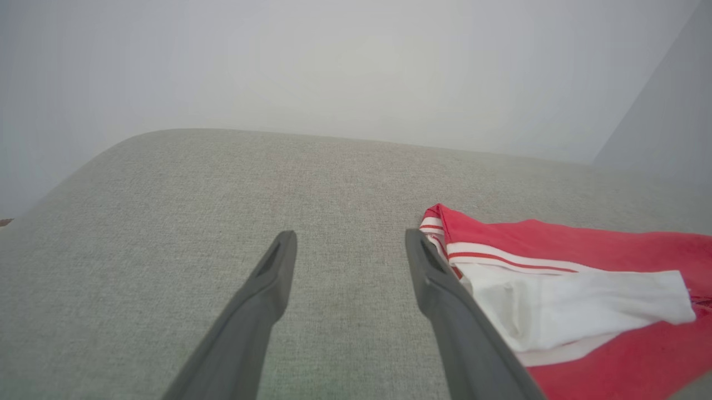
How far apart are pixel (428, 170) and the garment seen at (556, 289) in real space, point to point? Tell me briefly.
Pixel (428, 170) and the garment seen at (556, 289) are 19.5 cm apart.
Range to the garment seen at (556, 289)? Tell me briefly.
The garment seen at (556, 289) is at a depth of 17.7 cm.
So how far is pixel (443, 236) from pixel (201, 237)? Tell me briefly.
Measured in 3D, the distance from pixel (443, 236) to pixel (201, 237) is 20.4 cm.
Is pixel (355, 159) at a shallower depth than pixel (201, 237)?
No.
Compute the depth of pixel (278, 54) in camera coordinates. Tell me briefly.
Pixel (278, 54) is at a depth of 51.4 cm.
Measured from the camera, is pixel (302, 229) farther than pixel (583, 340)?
Yes.
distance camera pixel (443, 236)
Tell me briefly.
Along the camera's viewing axis, pixel (443, 236) is 22.8 cm out.
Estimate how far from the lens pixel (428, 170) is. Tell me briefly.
In camera coordinates, pixel (428, 170) has a depth of 34.5 cm.
